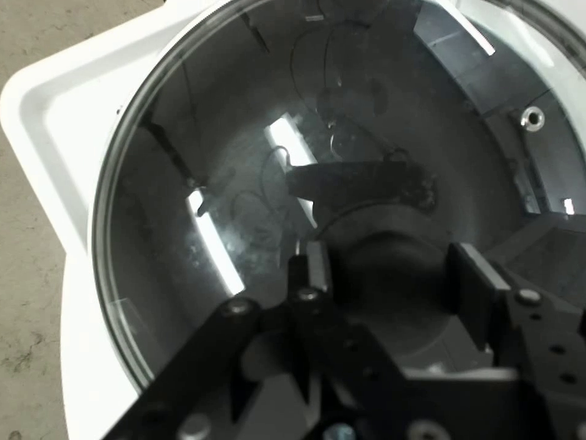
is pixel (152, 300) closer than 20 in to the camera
yes
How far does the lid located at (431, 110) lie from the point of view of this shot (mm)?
Somewhere near 200 mm.
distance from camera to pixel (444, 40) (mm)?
It's roughly 195 mm from the lens.
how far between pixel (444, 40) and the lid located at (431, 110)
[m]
It's about 0.03 m.
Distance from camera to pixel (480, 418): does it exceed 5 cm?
yes
